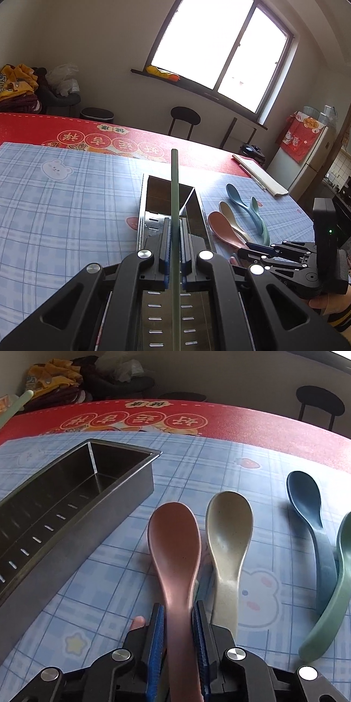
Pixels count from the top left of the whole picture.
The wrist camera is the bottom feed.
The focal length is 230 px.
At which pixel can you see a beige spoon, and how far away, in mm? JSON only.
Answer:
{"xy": [229, 532], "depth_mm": 165}

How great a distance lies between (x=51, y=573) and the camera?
5.17 inches

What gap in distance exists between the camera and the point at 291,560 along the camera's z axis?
161mm

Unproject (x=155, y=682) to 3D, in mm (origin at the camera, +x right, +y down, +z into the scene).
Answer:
(-7, 54, 68)

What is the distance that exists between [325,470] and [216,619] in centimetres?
27.4

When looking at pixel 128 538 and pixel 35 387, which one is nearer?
pixel 128 538

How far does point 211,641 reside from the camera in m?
0.081

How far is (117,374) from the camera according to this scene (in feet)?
2.828

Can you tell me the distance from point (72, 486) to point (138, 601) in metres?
0.151

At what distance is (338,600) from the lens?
0.374 ft

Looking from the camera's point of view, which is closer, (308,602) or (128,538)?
(308,602)

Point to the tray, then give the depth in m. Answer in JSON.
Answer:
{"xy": [62, 546], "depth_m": 0.133}

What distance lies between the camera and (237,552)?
153mm

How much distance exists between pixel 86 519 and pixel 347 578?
0.601 feet

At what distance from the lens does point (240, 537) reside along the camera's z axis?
16.1 cm

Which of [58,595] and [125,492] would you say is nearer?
[58,595]

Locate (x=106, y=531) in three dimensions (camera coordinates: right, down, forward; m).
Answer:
(-0.053, 0.003, 0.174)

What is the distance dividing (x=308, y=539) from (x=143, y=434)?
262 mm

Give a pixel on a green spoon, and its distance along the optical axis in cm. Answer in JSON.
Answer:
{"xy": [343, 569], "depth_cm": 13.1}

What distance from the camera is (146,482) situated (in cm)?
19.9

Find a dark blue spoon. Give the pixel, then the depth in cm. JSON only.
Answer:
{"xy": [309, 506], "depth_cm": 19.1}
